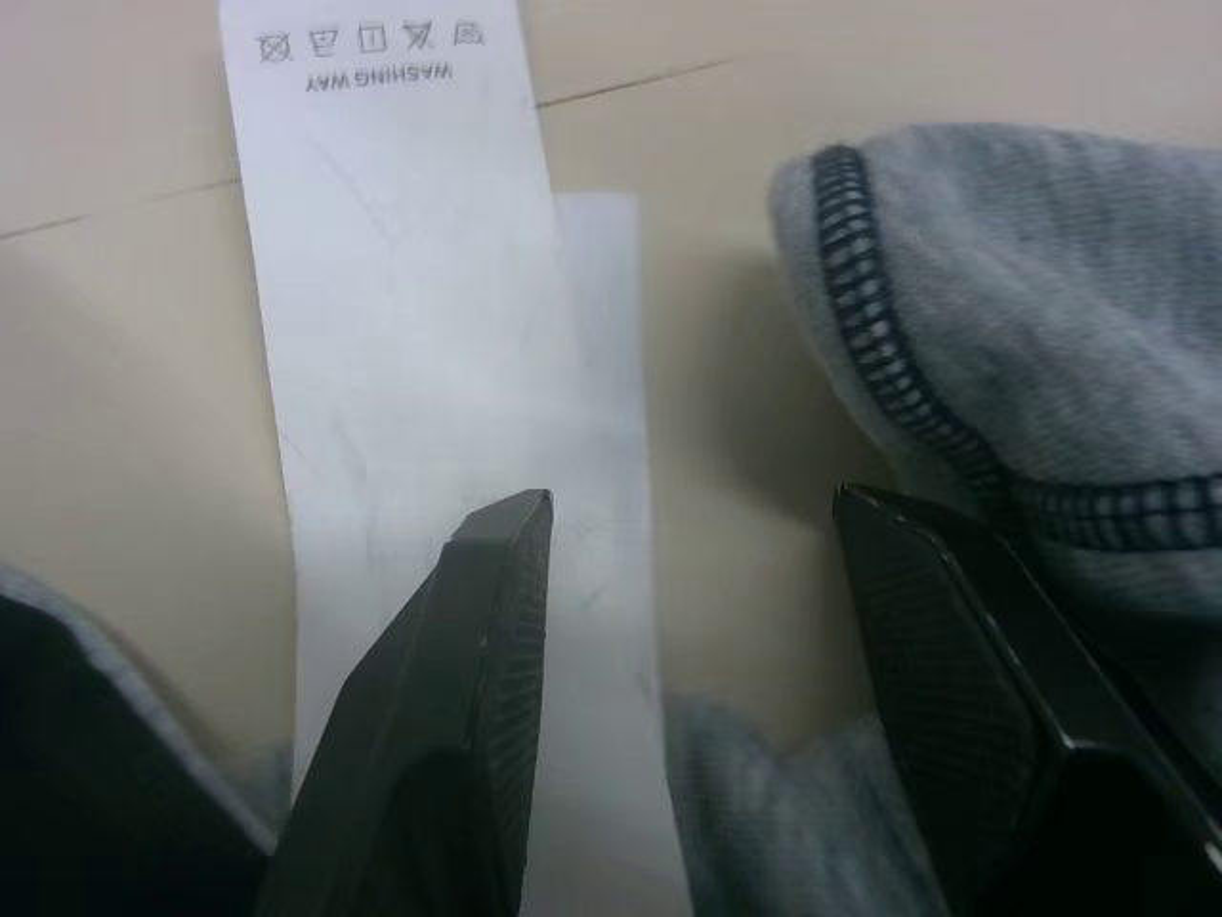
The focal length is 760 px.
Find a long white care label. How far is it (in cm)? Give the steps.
Pixel: (409, 323)
Endpoints: (283, 475), (646, 439)
Span in pixels = √((646 - 283)² + (475 - 439)²) = 365 px
Actual span ≈ 5.0 cm
Depth = focal length × actual span / span in pixels = 760 × 5.0 / 365 = 10.4 cm
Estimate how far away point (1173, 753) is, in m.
0.058
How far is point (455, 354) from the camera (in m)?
0.108
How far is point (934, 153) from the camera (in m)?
0.085
